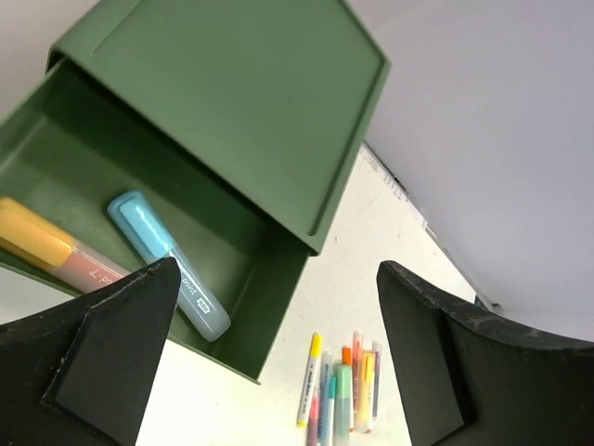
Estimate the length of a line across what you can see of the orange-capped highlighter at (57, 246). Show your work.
True span ~ 2.3 cm
Endpoints: (43, 269), (66, 232)
Span in pixels = sqrt((66 - 43)**2 + (269 - 232)**2) = 44 px
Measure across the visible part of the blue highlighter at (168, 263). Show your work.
True span ~ 11.8 cm
Endpoints: (119, 196), (220, 334)
Span in pixels = sqrt((220 - 119)**2 + (334 - 196)**2) = 171 px
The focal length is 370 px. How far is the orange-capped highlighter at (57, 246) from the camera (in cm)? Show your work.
Distance = focal length * true span / span in pixels = 370 * 2.3 / 44 = 19.3 cm
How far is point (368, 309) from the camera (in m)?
0.614
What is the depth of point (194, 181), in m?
0.270
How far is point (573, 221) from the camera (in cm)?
62.5
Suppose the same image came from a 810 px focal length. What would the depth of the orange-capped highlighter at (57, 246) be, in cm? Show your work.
Distance = focal length * true span / span in pixels = 810 * 2.3 / 44 = 42.3 cm
